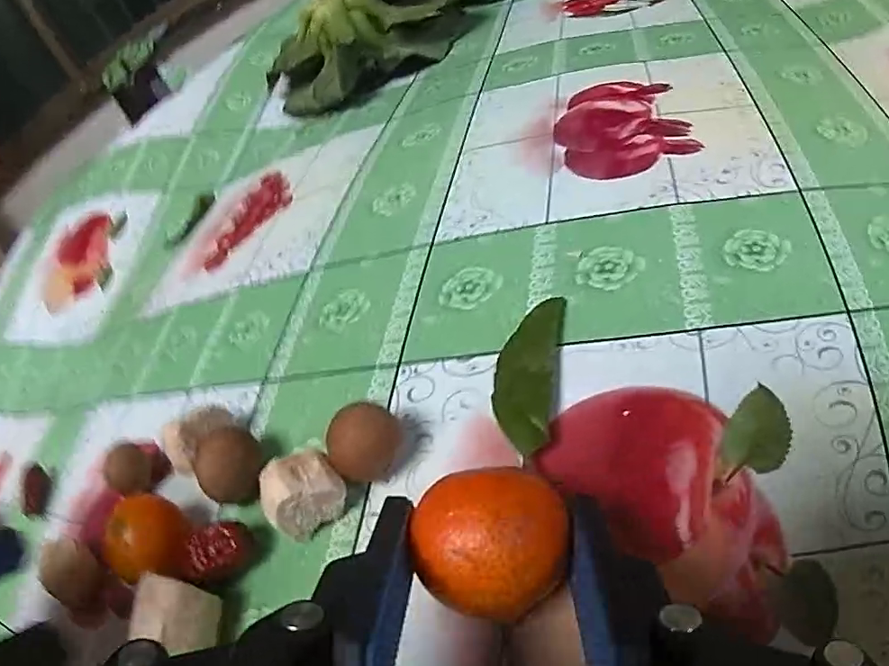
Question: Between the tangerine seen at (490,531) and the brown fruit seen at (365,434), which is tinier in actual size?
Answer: The brown fruit

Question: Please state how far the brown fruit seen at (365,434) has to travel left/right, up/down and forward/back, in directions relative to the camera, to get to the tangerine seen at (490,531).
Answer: Right 3.3 cm / down 1.4 cm / back 4.1 cm

